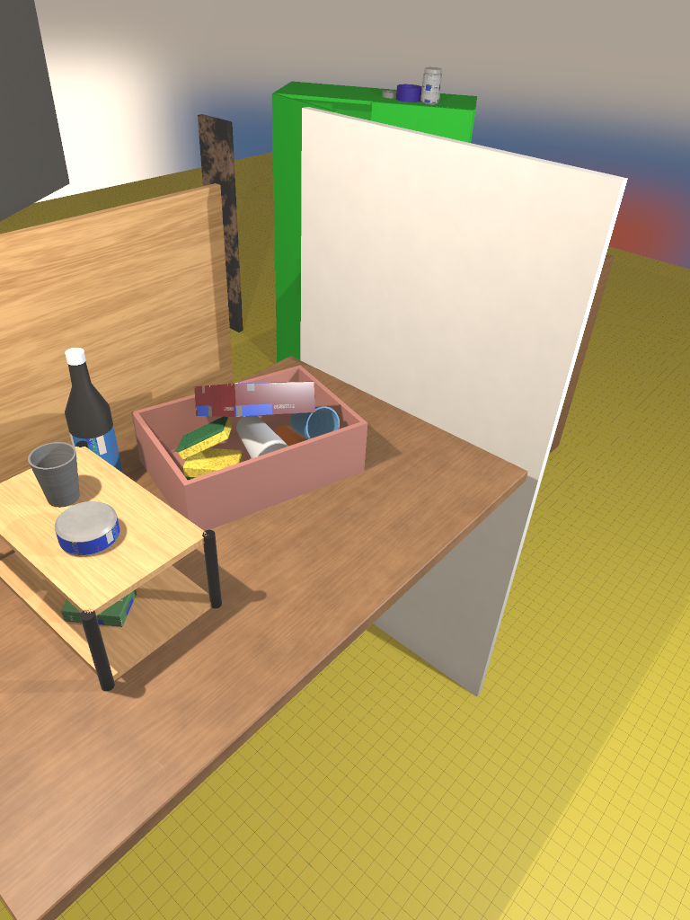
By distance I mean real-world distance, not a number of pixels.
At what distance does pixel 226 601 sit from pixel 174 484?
0.778 feet

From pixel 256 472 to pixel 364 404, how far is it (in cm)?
45.1

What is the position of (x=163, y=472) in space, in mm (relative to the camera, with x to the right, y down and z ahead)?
(-335, 22, 1243)

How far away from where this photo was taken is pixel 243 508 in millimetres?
1253

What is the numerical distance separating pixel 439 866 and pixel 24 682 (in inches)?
44.52

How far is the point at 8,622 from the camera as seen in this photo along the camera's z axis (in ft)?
3.44

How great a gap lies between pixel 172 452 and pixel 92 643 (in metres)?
0.57

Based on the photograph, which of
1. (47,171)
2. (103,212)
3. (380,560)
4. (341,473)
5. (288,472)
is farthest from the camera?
(47,171)

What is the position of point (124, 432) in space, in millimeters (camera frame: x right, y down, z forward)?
(-581, -72, 1776)

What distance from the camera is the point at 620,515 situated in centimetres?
263.5

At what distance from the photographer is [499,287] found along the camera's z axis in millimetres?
1322

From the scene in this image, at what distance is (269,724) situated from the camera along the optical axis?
1.87 metres

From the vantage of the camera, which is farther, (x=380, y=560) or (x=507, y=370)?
(x=507, y=370)

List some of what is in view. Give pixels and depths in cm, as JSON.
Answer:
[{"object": "cup", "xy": [258, 437], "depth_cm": 129.6}]

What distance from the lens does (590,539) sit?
2518 millimetres

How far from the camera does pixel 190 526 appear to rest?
1.01 metres

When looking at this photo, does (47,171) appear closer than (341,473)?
No

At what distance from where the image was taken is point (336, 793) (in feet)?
5.65
